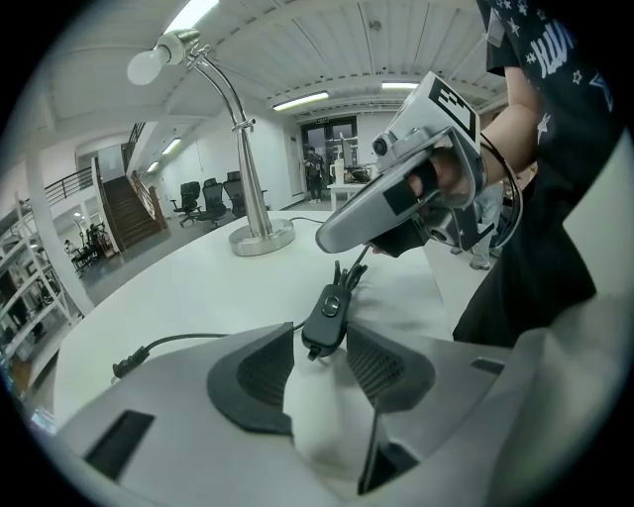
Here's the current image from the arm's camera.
How far into the scene is the spot at (307, 278), counting from the camera?
roughly 0.215 meters

Is distance camera to the black inline switch near (328, 317) smaller than 0.23 meters?
yes

If I'm looking through this camera, how far away is the spot at (331, 233)?
roughly 0.115 meters

How much farther from the viewer is the spot at (337, 124) than the spot at (349, 161)?
roughly 1.917 meters

Tell me which of the spot at (195, 207) and the spot at (284, 253) sits nearer to the lens.
the spot at (284, 253)

